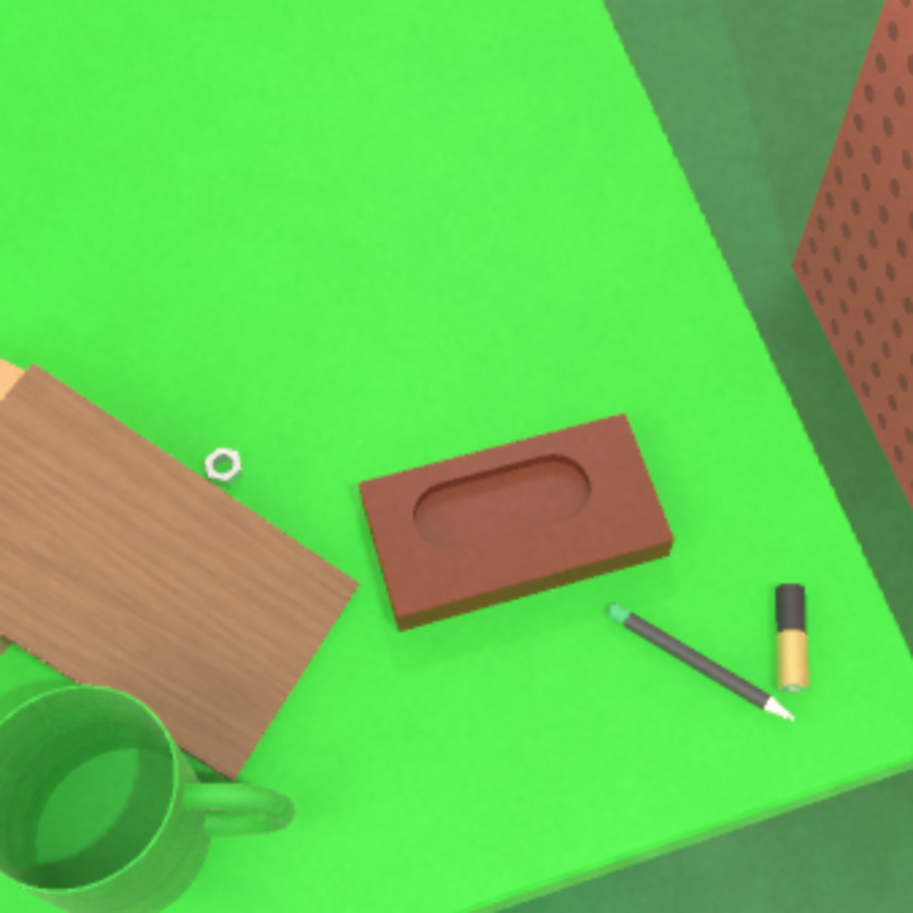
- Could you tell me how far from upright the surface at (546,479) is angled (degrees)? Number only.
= 89
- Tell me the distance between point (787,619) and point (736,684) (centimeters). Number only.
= 3.9
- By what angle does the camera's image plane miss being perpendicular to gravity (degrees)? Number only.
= 27
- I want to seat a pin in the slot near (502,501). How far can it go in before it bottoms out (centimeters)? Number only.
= 0.8
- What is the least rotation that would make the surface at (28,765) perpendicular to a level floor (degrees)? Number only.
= 1
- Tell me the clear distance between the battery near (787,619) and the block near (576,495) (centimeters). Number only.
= 5.2
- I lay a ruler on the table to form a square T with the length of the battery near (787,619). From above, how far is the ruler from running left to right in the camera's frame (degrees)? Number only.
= 6
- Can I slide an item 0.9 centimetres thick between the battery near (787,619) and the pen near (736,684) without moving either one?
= No
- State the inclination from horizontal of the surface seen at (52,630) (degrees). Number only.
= 22
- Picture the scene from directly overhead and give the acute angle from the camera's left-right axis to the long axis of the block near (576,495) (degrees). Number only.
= 16
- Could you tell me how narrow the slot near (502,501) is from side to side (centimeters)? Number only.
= 3.6
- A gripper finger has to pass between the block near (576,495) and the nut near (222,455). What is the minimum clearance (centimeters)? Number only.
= 6.0
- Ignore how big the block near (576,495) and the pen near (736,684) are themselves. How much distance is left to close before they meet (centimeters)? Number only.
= 1.7
